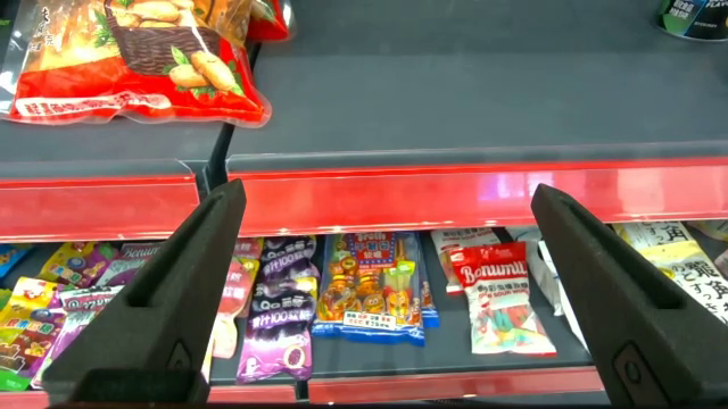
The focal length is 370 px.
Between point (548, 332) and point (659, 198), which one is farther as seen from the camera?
point (548, 332)

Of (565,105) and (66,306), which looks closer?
(565,105)

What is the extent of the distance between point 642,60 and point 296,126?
0.28 metres

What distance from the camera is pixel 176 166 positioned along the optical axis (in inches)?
8.56

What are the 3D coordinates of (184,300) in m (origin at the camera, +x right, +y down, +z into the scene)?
(-0.038, 0.019, 0.079)

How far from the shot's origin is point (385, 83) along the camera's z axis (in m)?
0.28

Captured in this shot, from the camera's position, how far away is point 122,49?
0.26 meters

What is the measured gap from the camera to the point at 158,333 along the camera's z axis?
7.0 centimetres

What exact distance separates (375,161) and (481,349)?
354 mm

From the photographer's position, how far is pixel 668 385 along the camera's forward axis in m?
0.07

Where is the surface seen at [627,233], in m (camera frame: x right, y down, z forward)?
(0.445, 0.038, 0.622)

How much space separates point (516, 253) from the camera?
22.00 inches

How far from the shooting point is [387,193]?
0.24m

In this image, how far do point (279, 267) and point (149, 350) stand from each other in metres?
0.50

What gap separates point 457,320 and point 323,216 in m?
0.33

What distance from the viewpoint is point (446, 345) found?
0.48 m

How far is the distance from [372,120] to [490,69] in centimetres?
11.4

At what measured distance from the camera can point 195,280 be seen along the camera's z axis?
0.09 metres

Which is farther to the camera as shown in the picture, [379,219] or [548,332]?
[548,332]

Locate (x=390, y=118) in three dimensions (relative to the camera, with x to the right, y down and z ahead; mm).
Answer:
(19, -62, 252)

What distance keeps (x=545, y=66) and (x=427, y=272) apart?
0.33 metres
